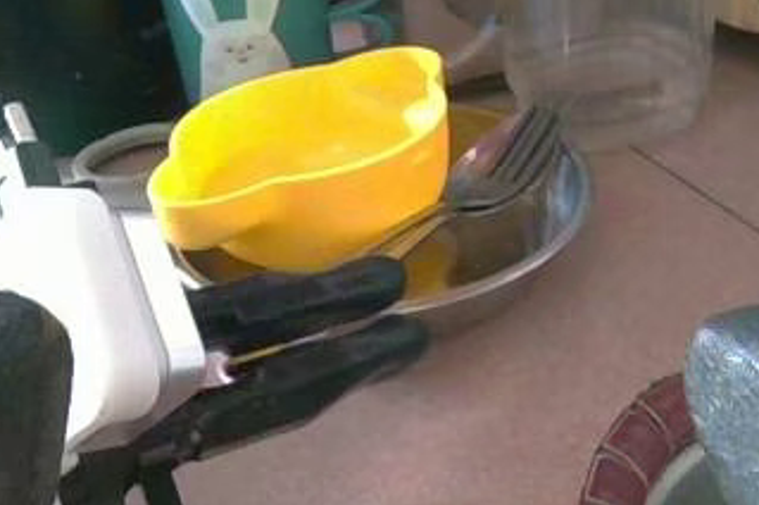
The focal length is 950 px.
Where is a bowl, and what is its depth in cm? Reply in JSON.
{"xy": [248, 163], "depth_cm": 37.4}
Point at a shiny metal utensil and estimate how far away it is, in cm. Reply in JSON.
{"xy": [519, 151], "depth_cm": 37.0}
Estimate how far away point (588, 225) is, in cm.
37.7
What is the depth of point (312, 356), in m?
0.251
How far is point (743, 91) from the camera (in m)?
0.446
